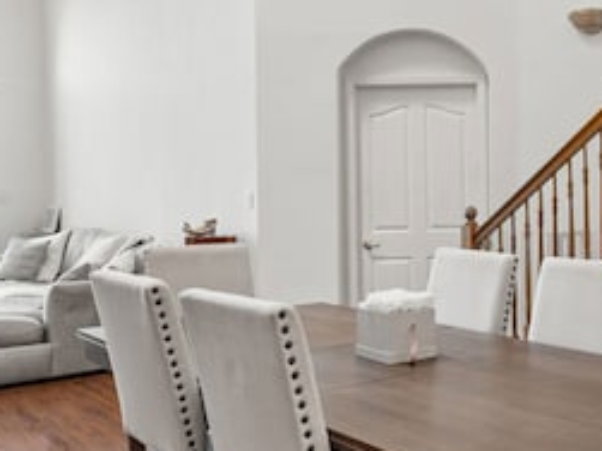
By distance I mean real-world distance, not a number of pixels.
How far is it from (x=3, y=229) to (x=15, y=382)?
3237 millimetres

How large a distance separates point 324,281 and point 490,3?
2128 mm

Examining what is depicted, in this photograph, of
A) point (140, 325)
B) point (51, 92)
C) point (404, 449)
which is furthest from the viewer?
point (51, 92)

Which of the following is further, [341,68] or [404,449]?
[341,68]

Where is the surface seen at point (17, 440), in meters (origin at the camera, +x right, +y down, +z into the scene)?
(-1.41, 1.10, 4.51)

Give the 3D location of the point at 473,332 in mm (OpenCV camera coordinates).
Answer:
(645, 397, 2846)

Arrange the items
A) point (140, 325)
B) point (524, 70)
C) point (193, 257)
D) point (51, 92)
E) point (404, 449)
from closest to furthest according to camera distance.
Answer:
point (404, 449) < point (140, 325) < point (193, 257) < point (524, 70) < point (51, 92)

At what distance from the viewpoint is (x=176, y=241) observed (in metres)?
6.21

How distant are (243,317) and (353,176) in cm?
358

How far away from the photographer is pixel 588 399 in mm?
1911

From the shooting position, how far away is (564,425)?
1.73 metres

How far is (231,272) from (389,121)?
2230 mm

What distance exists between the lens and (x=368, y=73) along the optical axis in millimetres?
5238

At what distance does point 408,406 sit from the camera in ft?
6.47

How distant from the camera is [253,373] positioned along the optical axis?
182cm

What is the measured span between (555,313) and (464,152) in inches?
102

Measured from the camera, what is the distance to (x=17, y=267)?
749 cm

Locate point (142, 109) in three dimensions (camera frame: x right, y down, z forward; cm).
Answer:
(-123, -96, 670)

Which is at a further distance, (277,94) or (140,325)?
(277,94)

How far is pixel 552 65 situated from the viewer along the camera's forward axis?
186 inches

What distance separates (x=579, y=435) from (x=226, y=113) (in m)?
4.12

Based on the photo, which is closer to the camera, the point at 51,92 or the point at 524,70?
the point at 524,70

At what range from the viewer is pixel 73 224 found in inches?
319
